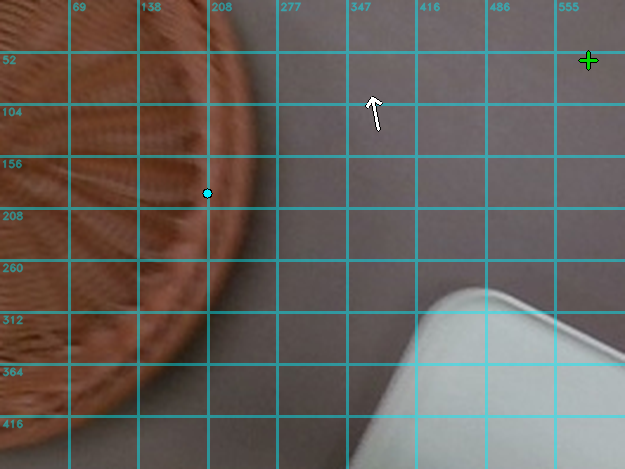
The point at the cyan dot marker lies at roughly 457 mm from the camera.
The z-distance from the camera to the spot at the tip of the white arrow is 482 mm.
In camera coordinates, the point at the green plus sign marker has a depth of 465 mm.
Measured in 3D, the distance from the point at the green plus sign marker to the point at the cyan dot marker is 204 mm.
